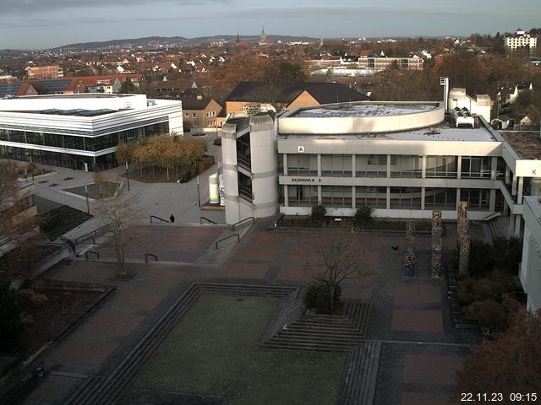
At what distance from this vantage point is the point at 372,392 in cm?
1975

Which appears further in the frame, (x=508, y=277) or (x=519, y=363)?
(x=508, y=277)

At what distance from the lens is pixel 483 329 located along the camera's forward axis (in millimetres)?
22938

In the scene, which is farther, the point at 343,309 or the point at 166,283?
the point at 166,283

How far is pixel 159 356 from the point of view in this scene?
903 inches

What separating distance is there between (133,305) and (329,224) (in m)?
14.3

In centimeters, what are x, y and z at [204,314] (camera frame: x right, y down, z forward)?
(-290, 489, 2634)

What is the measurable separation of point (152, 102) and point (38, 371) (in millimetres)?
55681

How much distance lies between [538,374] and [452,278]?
50.4 ft

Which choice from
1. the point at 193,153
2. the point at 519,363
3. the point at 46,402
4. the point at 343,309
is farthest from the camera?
the point at 193,153

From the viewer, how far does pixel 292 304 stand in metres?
26.3

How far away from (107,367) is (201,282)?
8.06 meters

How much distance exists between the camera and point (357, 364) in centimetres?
2161

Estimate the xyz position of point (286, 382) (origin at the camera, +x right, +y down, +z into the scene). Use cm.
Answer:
(57, 619, 2072)

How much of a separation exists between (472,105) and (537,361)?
39.0 metres

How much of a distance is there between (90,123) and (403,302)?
4171 centimetres

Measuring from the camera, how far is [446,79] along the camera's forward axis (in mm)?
52062

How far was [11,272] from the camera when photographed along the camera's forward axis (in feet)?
91.2

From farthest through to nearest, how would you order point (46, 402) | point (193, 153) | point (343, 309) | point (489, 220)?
point (193, 153)
point (489, 220)
point (343, 309)
point (46, 402)

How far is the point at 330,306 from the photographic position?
81.4 feet

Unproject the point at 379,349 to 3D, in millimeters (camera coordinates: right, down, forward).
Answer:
(4020, 5460, 22344)

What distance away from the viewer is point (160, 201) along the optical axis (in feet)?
156

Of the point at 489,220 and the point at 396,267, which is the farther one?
the point at 489,220
